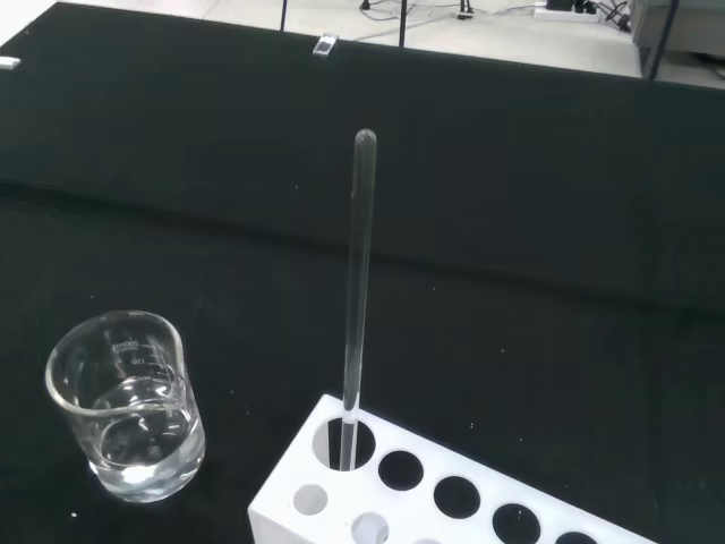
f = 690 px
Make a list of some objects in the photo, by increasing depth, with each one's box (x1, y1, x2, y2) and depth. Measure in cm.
1. glass stirring rod: [340, 129, 377, 471], 26.0 cm
2. small white plastic object: [248, 396, 652, 544], 31.9 cm
3. glass beaker: [45, 311, 205, 502], 41.4 cm
4. small white plastic object: [313, 33, 339, 58], 78.5 cm

